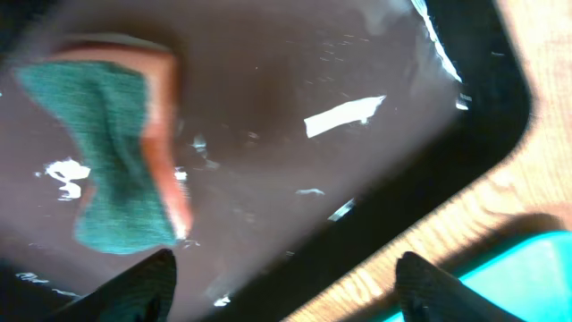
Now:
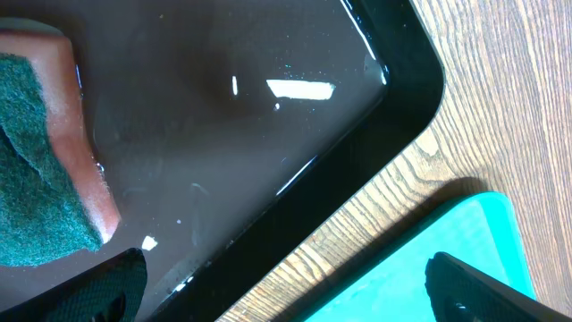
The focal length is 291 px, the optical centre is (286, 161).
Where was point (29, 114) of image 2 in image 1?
[136, 121]
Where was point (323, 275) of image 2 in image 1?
[371, 296]
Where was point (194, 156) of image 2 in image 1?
[263, 168]
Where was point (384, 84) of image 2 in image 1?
[464, 110]
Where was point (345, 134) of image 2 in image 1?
[413, 158]
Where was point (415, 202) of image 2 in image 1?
[478, 234]
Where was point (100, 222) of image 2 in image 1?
[177, 219]
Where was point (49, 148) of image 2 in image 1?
[141, 150]
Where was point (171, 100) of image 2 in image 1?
[250, 113]
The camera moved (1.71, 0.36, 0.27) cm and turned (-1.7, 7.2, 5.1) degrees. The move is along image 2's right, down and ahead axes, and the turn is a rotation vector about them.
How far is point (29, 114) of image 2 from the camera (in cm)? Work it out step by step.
In image 1: (136, 121)
Lens distortion: small
With the camera's turn undone = (136, 121) rotated by (1.7, -7.2, -5.1) degrees = (82, 125)
Parallax in x = 82 − 29 = 53 px
Pixels from centre = 82 − 286 = -204 px
Depth = (focal length × move right − pixels from centre × move ahead) ÷ parallax = (291 × 1.71 − (-204) × 0.27) ÷ 53 = (497.61 − (-55.08)) ÷ 53 = 552.69 ÷ 53 = 10.4 cm
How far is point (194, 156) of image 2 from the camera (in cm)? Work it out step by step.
In image 1: (263, 168)
Lens distortion: small
With the camera's turn undone = (263, 168) rotated by (1.7, -7.2, -5.1) degrees = (226, 163)
Parallax in x = 226 − 194 = 32 px
Pixels from centre = 226 − 286 = -60 px
Depth = (focal length × move right − pixels from centre × move ahead) ÷ parallax = (291 × 1.71 − (-60) × 0.27) ÷ 32 = (497.61 − (-16.2)) ÷ 32 = 513.81 ÷ 32 = 16.1 cm
